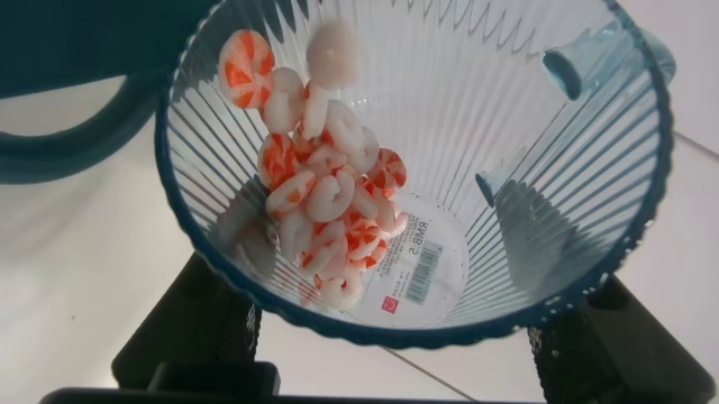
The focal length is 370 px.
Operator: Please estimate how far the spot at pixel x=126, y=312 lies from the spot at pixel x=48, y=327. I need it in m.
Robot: About 0.101 metres, straight-line.
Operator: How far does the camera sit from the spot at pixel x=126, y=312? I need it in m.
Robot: Estimated at 0.355 metres.
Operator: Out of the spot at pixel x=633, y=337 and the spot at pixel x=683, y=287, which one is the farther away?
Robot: the spot at pixel x=683, y=287
